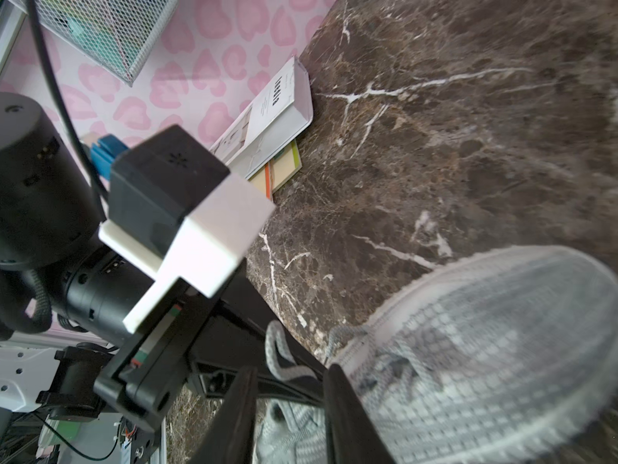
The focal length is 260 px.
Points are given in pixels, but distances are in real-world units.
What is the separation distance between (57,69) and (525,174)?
683mm

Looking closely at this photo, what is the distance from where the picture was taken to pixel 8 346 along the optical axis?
281mm

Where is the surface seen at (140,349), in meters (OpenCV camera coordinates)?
(-0.078, 0.050, 0.112)

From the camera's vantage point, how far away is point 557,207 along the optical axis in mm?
180

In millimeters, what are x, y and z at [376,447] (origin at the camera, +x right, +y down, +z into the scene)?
(16, 48, 63)

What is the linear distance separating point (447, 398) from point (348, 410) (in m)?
0.093

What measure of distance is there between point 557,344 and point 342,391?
0.116 m

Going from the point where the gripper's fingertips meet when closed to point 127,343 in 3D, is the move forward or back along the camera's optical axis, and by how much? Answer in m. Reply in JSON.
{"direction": "forward", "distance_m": 0.018}

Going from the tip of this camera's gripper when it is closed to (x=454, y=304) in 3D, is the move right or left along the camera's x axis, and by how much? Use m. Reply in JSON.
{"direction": "right", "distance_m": 0.089}

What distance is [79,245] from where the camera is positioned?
0.127m

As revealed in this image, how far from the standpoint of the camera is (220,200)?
82mm

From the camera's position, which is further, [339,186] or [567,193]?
[339,186]

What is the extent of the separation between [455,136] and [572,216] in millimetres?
106

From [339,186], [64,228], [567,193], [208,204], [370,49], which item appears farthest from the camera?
[370,49]

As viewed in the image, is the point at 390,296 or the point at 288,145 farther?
the point at 288,145

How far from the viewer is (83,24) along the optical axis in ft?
1.132

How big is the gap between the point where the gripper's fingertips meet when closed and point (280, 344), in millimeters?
37

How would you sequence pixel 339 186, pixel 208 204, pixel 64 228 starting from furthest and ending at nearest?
pixel 339 186 → pixel 64 228 → pixel 208 204

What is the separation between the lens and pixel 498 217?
199 mm

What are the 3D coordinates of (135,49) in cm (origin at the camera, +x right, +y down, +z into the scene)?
(-26.9, -26.3, 37.7)

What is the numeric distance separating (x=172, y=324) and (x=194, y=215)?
7.2cm

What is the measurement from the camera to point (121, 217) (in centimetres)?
8.4

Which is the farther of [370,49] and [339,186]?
[370,49]

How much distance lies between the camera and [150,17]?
1.221 ft

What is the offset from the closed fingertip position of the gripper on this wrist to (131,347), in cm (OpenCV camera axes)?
(-7.3, -0.1, 1.7)

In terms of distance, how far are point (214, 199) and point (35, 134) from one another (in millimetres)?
85

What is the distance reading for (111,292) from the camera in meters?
0.132
